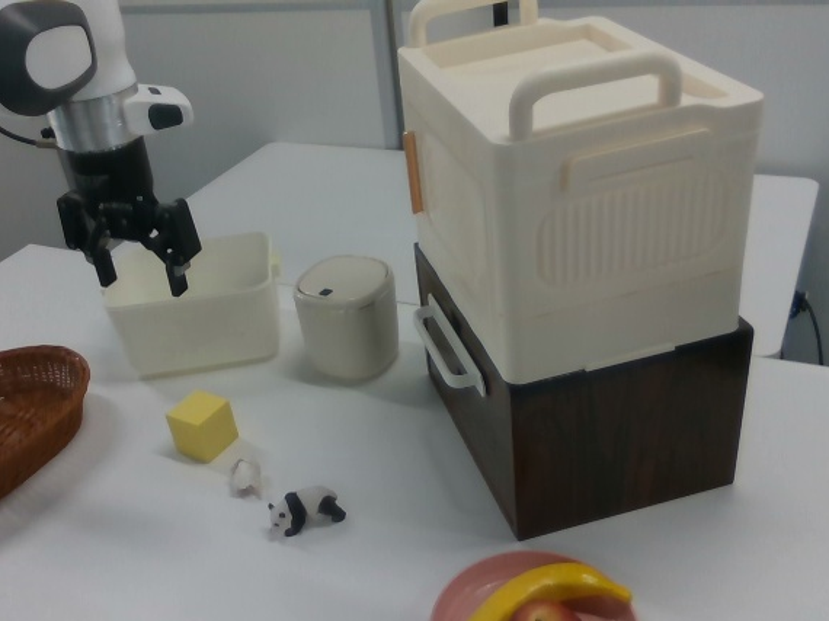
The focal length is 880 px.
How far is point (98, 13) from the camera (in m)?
0.763
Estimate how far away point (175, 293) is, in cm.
91.8
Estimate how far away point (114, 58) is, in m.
0.793
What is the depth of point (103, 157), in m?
0.833
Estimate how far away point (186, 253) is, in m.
0.881
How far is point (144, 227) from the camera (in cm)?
88.3
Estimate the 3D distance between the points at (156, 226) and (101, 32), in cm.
20.4
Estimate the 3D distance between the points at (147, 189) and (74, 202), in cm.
9.5
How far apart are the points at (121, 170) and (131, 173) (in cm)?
1.1
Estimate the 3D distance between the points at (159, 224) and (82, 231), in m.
0.100
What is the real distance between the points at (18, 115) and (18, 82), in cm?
3.4
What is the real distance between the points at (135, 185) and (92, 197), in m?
0.043
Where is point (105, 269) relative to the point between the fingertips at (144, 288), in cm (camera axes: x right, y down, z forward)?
-4.3, -2.0, 0.2
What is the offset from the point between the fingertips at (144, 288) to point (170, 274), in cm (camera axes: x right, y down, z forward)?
3.7, -1.2, -4.1
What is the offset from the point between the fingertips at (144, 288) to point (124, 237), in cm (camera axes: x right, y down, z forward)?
-0.9, -4.9, -4.5
